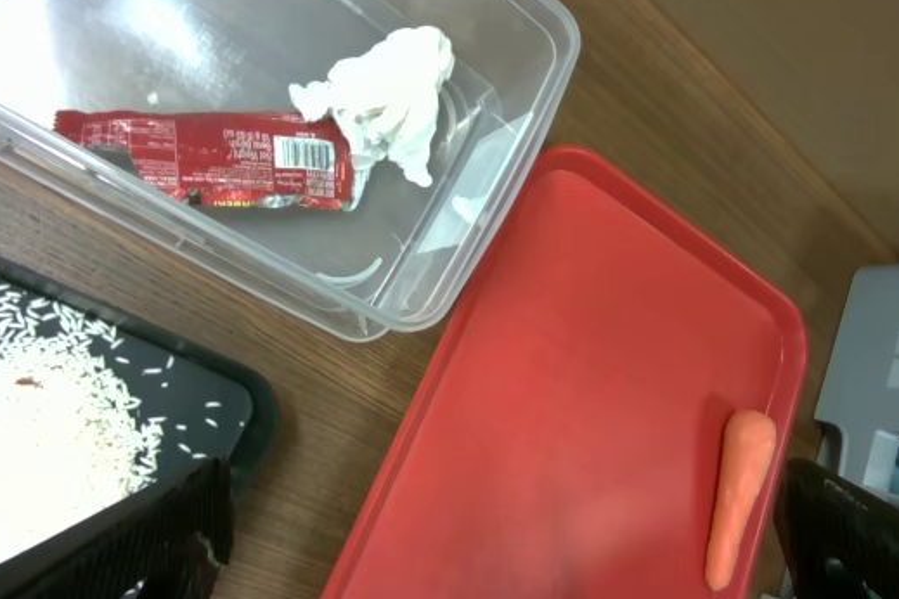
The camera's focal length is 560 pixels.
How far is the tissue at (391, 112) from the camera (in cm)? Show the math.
Actual span ≈ 7.9 cm
Opposite edges: (362, 55), (429, 184)
Apparent span = √((429 − 362)² + (184 − 55)²) = 145 px
Distance = focal length × actual span ÷ apparent span = 560 × 7.9 ÷ 145 = 30.5 cm
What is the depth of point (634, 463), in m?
0.400
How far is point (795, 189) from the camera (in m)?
0.510
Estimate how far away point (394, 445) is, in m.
0.327
